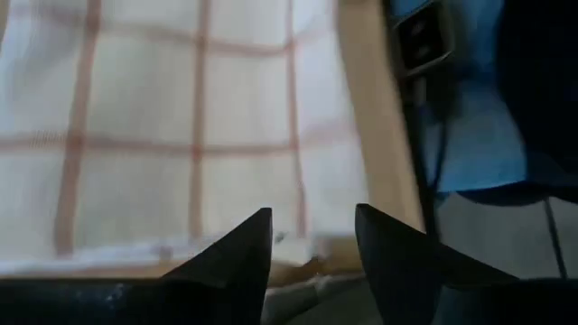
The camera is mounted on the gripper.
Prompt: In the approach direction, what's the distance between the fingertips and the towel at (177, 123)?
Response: 6.8 cm

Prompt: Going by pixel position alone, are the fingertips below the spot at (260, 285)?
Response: No

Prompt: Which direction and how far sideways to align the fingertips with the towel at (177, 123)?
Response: Left 7.5 cm

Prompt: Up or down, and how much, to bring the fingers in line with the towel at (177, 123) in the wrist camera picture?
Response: Up 2.2 cm

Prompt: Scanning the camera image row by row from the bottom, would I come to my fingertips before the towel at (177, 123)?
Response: Yes

